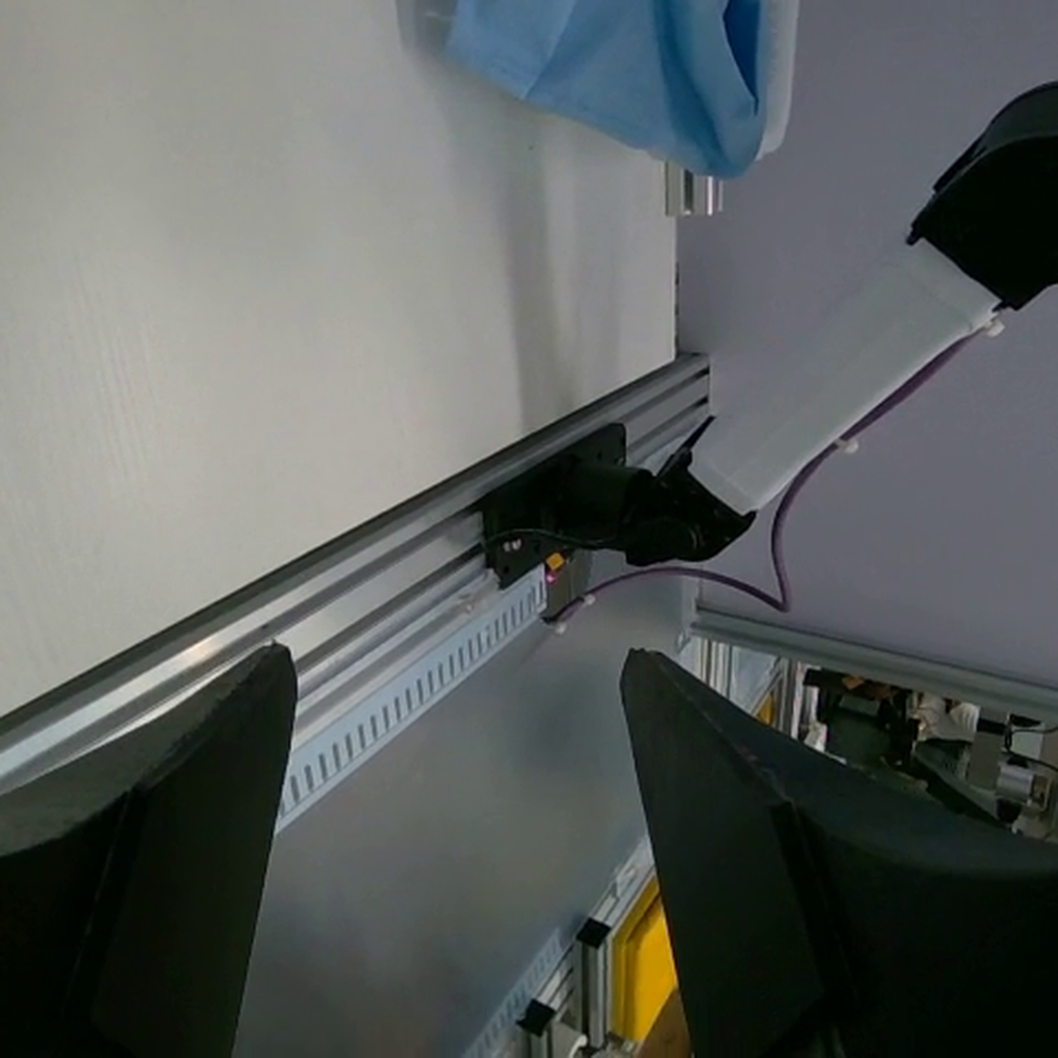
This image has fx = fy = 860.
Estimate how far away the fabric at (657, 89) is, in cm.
45.0
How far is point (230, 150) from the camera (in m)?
0.36
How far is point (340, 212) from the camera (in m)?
0.42
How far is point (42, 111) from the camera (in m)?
0.30
